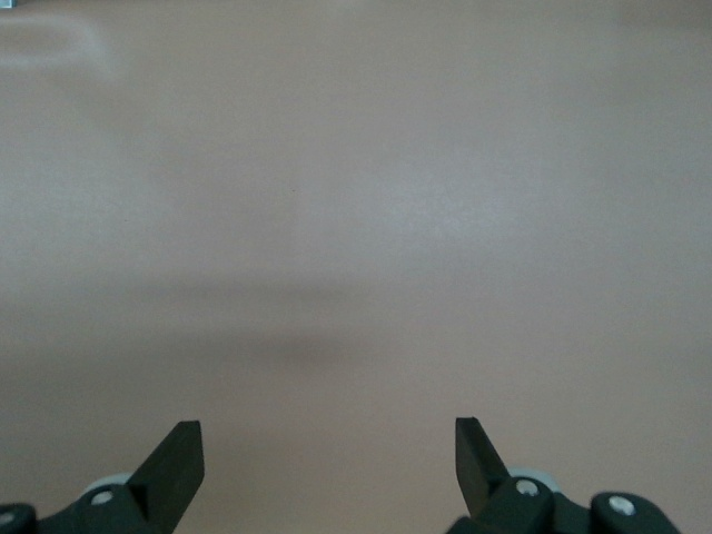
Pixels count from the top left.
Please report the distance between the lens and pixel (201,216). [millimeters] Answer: 618 millimeters
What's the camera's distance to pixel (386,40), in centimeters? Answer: 59.6 centimeters
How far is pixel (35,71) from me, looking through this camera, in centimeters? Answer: 61.2 centimeters
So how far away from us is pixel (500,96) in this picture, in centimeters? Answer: 59.6 centimeters
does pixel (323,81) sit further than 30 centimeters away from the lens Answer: yep
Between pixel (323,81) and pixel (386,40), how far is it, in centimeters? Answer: 10.5 centimeters
